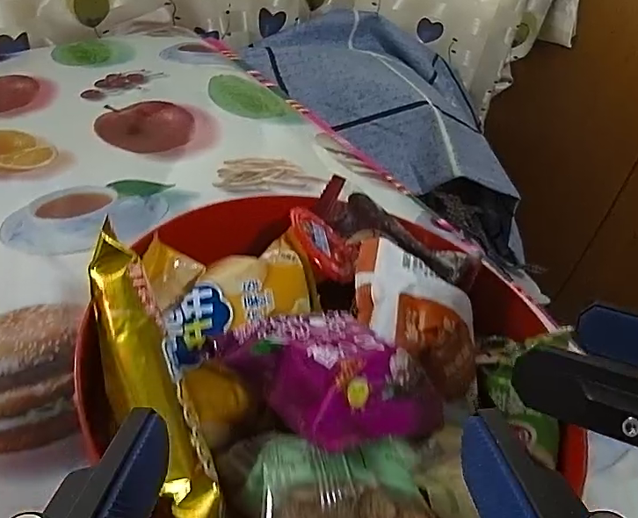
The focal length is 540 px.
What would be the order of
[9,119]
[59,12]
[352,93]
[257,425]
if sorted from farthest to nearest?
[352,93]
[59,12]
[9,119]
[257,425]

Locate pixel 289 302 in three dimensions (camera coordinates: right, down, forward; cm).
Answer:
(-1.2, 1.7, 21.4)

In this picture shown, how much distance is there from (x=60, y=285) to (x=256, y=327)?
14.5 cm

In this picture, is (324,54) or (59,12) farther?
(324,54)

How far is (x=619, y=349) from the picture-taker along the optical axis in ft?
0.558

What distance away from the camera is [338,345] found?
17.0cm

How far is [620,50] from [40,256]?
3.040 feet

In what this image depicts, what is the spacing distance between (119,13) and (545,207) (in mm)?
821

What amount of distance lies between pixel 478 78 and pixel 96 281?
2.885ft

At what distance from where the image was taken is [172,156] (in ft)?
1.277

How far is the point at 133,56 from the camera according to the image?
0.510 meters

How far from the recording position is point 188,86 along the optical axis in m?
0.475

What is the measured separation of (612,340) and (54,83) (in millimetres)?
480

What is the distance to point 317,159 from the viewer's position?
0.424 m

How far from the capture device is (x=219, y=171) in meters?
0.385

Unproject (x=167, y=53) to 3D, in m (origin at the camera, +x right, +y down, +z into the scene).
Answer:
(-0.159, -0.219, 0.527)

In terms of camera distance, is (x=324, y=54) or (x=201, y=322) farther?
(x=324, y=54)

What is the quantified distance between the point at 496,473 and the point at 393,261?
0.148 metres

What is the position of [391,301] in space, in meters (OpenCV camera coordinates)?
(0.029, 0.017, 0.211)

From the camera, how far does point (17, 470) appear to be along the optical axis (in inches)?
7.29

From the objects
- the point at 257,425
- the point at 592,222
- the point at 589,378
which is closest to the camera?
the point at 589,378

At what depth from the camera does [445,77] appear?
847 millimetres

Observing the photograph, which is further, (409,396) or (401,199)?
(401,199)
